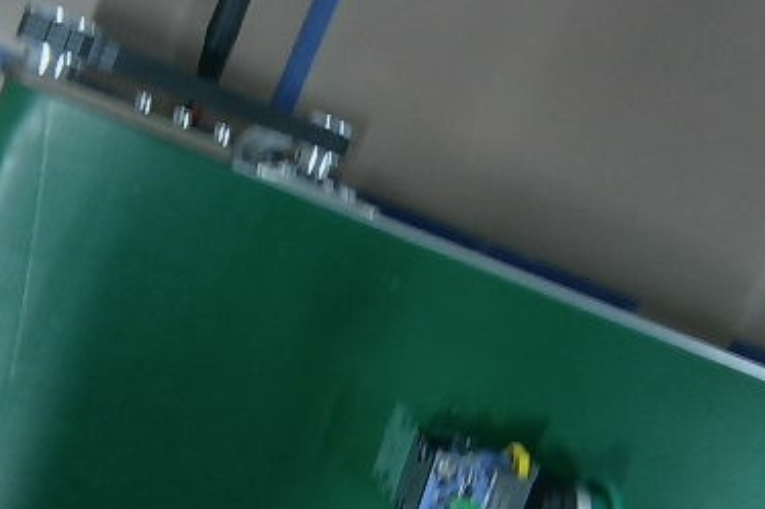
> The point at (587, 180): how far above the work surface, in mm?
0 mm
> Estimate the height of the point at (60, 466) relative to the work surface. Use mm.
73 mm
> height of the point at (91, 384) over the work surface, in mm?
72 mm
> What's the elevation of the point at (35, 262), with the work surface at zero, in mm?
72 mm
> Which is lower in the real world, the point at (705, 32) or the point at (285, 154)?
the point at (705, 32)
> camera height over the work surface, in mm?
401 mm
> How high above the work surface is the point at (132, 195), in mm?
72 mm
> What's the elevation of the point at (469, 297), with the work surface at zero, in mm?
72 mm
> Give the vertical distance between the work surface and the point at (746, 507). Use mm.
71 mm
